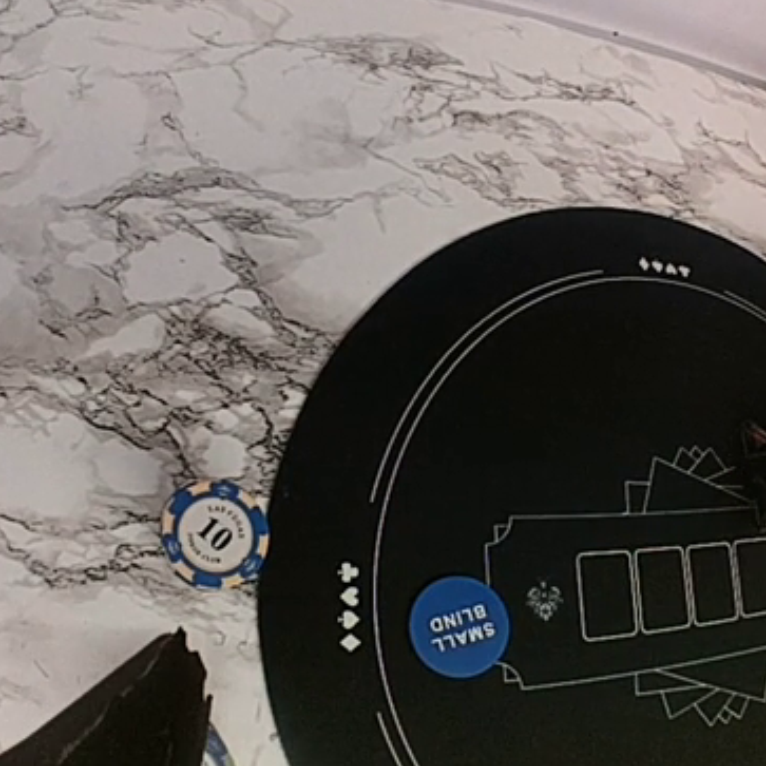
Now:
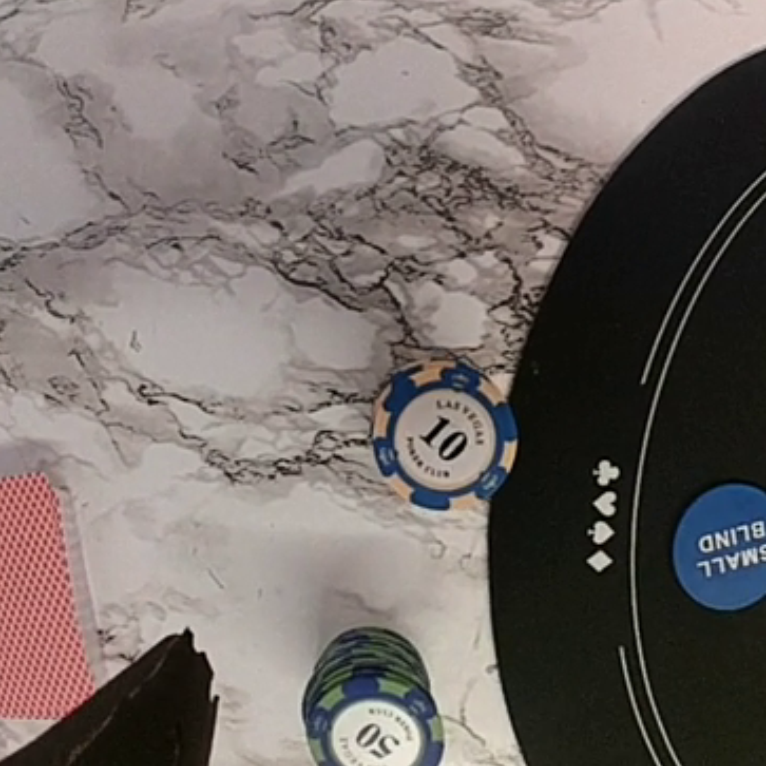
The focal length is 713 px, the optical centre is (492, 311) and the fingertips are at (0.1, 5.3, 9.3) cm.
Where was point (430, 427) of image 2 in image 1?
[204, 526]
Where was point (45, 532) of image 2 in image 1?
out of view
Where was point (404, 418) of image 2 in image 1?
[184, 519]
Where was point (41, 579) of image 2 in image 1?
out of view
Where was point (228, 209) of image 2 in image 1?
[44, 366]
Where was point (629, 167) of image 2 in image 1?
[356, 334]
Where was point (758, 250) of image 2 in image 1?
[463, 392]
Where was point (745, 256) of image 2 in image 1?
[453, 397]
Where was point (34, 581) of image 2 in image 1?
out of view
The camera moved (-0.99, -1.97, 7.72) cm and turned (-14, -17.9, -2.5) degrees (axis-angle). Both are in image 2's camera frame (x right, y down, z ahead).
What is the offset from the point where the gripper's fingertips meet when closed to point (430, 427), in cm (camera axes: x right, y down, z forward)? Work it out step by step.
In image 1: (204, 526)
Lens distortion: too large to triangulate
Estimated depth ≈ 19.5 cm
Right of the camera = (x − centre x) × depth ÷ focal length = (430 − 492) × 19.5 ÷ 713 = -1.7 cm
Down from the camera = (y − centre y) × depth ÷ focal length = (427 − 311) × 19.5 ÷ 713 = 3.2 cm
Offset = (right, down, depth) − fingertips = (-1.7, 3.2, 19.5) − (0.1, 5.3, 9.3) = (-1.8, -2.1, 10.2) cm
If I closed now, would that point be between the fingertips? no
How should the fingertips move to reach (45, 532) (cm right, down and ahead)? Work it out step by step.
In image 1: out of view, so can't triangulate
Estimated depth ≈ 21.2 cm
Right of the camera ≈ -16.0 cm
Down from the camera ≈ 7.9 cm
Offset = (right, down, depth) − fingertips = (-16.0, 7.9, 21.2) − (0.1, 5.3, 9.3) = (-16.1, 2.6, 11.9) cm
If I closed now, would that point be between the fingertips? no
